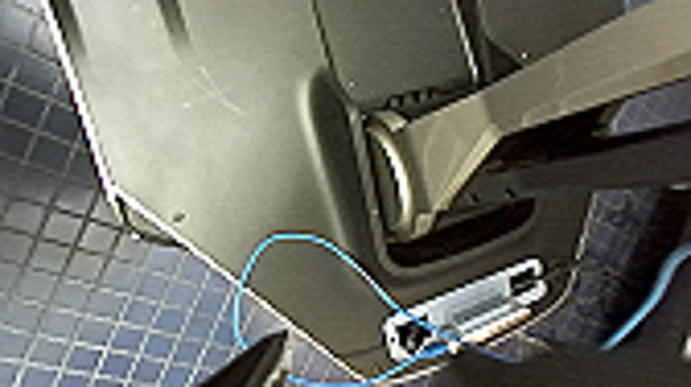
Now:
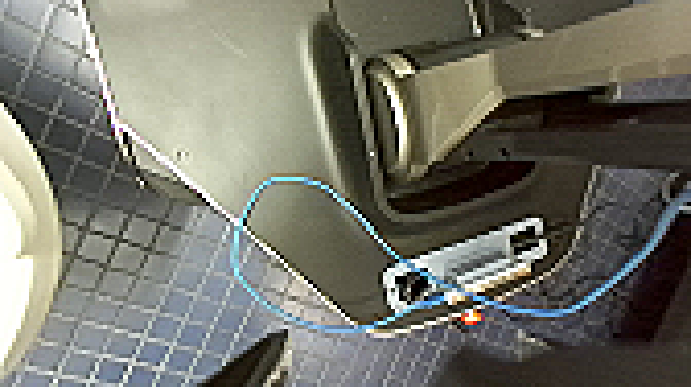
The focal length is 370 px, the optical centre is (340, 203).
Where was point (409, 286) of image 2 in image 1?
[409, 335]
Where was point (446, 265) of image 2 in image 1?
[446, 311]
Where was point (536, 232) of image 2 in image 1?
[535, 273]
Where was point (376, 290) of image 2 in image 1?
[377, 340]
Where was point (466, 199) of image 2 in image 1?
[466, 248]
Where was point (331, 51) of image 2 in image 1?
[330, 109]
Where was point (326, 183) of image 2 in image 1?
[325, 236]
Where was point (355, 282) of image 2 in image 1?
[357, 334]
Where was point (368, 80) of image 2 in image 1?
[367, 138]
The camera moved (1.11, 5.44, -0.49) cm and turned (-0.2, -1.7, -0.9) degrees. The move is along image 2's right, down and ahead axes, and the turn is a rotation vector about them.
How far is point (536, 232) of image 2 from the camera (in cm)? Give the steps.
Match in image 1: (535, 273)
Lens distortion: small
Without the rotation = (535, 273) rotated by (0.2, 1.7, 0.9) degrees = (548, 276)
Parallax in y = 276 - 232 = 44 px
Pixels from centre = 276 - 203 = 73 px
Depth = (focal length * move down - pixels from centre * move ahead) / parallax = (370 * 5.44 - 73 * (-0.49)) / 44 = (2012.8 - (-35.77)) / 44 = 2048.57 / 44 = 46.6 cm
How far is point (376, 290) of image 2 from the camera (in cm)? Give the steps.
Match in image 1: (377, 340)
Lens distortion: small
Without the rotation = (377, 340) rotated by (0.2, 1.7, 0.9) degrees = (386, 340)
Parallax in y = 340 - 290 = 50 px
Pixels from centre = 340 - 203 = 137 px
Depth = (focal length * move down - pixels from centre * move ahead) / parallax = (370 * 5.44 - 137 * (-0.49)) / 50 = (2012.8 - (-67.13)) / 50 = 2079.93 / 50 = 41.6 cm
